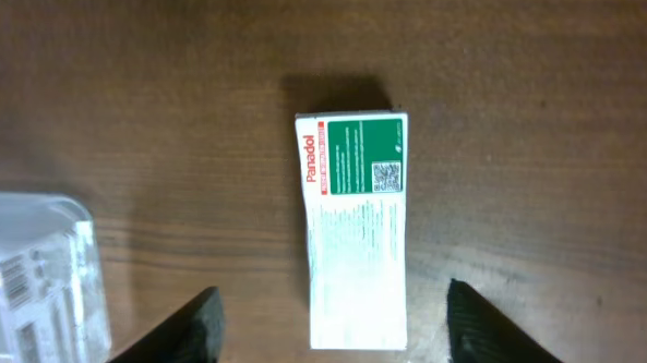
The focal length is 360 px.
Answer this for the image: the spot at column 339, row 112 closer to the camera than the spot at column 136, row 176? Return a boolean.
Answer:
true
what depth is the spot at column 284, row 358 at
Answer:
about 0.22 m
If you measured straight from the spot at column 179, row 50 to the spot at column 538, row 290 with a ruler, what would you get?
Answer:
about 0.24 m
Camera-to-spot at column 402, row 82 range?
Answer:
about 0.18 m
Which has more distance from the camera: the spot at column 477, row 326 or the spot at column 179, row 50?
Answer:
the spot at column 179, row 50
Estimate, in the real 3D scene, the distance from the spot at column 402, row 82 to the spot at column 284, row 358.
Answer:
about 0.18 m
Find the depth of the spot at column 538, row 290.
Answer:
about 0.21 m
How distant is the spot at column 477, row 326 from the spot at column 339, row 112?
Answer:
about 0.12 m
